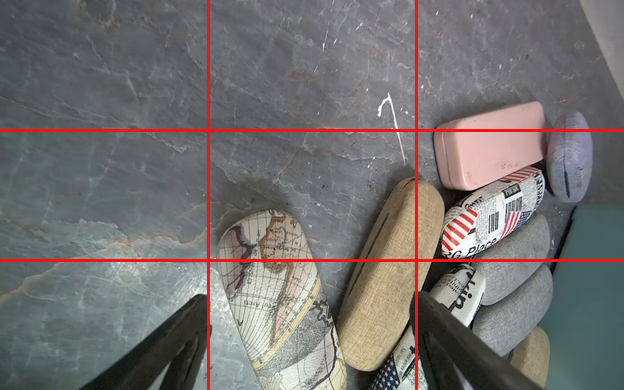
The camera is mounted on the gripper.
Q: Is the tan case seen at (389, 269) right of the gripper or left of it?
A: right
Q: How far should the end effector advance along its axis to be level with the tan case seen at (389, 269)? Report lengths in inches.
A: 2.7 inches
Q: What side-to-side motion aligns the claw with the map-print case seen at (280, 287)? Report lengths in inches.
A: 0.8 inches to the left
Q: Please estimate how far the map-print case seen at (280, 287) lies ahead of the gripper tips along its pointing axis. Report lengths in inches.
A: 1.5 inches
